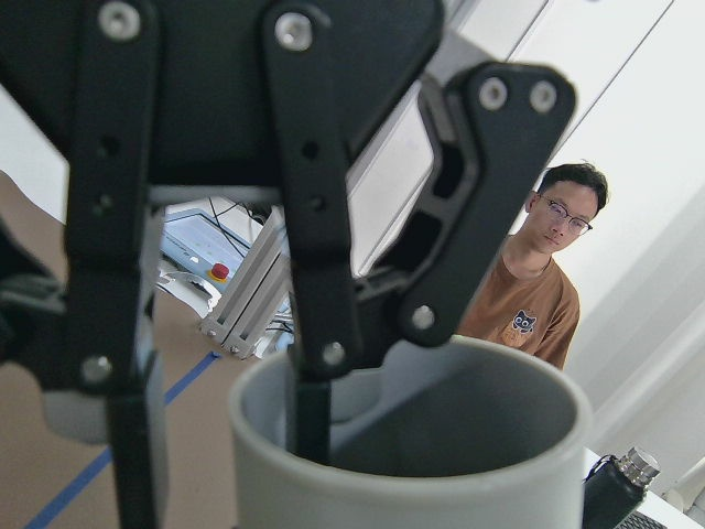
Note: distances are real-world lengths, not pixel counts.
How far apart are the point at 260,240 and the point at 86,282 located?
1.540 ft

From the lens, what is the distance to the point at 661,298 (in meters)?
2.396

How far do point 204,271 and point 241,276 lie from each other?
1.105ft

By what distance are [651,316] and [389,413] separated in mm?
2678

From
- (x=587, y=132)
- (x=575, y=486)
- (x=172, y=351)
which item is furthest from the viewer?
(x=587, y=132)

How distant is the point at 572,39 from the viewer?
7.153 ft

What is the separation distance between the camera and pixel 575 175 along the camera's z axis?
1.349 metres

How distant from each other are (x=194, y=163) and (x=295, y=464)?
5.9cm

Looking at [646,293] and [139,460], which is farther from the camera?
[646,293]

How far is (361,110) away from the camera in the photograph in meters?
0.097

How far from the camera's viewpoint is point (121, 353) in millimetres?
96

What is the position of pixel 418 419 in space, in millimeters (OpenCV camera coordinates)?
(20, 48, 157)

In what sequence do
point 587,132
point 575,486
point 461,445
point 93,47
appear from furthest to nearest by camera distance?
point 587,132
point 461,445
point 575,486
point 93,47

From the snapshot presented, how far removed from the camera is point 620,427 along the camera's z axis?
2.160 metres

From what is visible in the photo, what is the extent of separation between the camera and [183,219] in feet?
3.317

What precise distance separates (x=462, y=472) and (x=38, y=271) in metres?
0.126

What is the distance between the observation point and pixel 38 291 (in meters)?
0.102

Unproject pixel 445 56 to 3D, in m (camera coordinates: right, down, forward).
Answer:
(0.018, -0.041, 0.102)

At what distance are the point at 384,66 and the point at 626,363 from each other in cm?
279.2

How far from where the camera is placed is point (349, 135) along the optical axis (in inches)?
3.83

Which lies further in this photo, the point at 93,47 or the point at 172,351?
the point at 172,351

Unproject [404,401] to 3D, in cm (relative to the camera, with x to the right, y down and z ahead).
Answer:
(1.6, 4.2, 15.6)

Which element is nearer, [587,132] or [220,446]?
[220,446]
